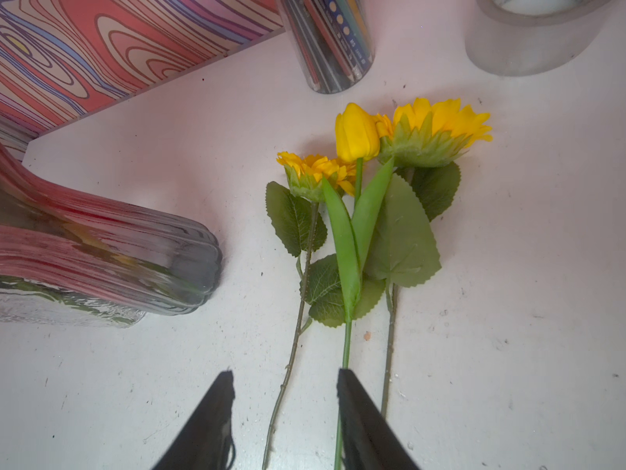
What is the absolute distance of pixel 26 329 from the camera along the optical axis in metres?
0.398

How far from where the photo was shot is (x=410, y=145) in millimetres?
218

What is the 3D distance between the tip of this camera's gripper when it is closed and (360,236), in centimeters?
14.0

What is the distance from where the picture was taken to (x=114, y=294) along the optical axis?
216 mm

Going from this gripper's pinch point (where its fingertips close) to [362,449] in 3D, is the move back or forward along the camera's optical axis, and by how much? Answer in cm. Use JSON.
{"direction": "back", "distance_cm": 2.7}

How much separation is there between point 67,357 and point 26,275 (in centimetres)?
28.9

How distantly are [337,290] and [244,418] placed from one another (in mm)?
151

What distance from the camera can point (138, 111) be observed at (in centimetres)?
45.8

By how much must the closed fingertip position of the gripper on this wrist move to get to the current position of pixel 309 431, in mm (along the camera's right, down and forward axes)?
(5, 110, 138)

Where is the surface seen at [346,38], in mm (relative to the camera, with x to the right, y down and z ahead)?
(33, -185, 269)

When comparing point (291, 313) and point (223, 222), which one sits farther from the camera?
point (223, 222)

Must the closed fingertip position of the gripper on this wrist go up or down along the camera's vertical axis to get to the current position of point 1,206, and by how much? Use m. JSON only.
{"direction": "up", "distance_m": 0.065}

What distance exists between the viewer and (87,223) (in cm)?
18.1

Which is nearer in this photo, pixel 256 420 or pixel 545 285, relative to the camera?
pixel 545 285

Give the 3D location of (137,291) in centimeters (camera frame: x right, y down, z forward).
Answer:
(-16.3, 4.9, 22.8)

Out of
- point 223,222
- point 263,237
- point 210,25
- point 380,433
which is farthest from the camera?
point 210,25

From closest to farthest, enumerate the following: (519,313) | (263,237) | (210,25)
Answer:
1. (519,313)
2. (263,237)
3. (210,25)

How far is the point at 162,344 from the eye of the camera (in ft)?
0.999

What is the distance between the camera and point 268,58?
0.377 metres

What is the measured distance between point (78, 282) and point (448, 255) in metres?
0.304

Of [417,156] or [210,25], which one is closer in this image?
[417,156]

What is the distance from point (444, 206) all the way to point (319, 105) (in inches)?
7.53

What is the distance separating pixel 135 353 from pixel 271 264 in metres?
0.212

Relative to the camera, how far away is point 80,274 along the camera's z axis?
0.187 metres

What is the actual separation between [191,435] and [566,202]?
0.283m

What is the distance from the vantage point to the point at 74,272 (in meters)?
0.182

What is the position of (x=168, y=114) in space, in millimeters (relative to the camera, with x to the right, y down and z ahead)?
(-247, -190, 423)
